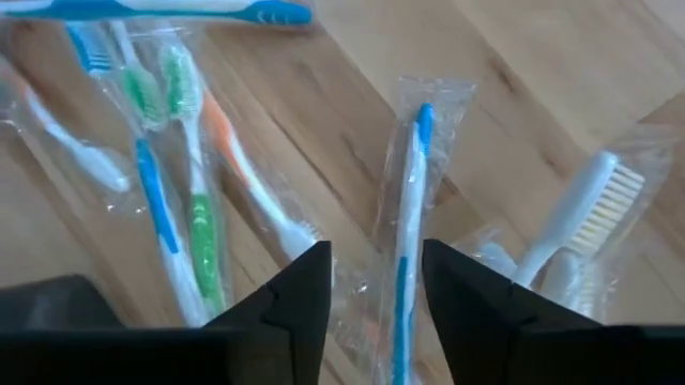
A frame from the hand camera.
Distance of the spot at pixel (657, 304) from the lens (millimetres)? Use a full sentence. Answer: The camera sees the spot at pixel (657, 304) at a depth of 125 millimetres.
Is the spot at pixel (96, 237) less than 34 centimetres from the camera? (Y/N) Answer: Y
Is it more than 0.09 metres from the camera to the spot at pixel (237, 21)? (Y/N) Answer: Y
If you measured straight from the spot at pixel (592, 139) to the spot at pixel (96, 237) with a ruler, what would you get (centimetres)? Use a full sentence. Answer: The 3D distance between the spot at pixel (592, 139) and the spot at pixel (96, 237) comes to 24.8 centimetres.
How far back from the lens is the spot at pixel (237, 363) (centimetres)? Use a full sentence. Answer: The distance between the lens and the spot at pixel (237, 363) is 3.7 centimetres.
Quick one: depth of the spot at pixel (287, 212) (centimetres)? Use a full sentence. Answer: In this image, the depth of the spot at pixel (287, 212) is roughly 15.1 centimetres.
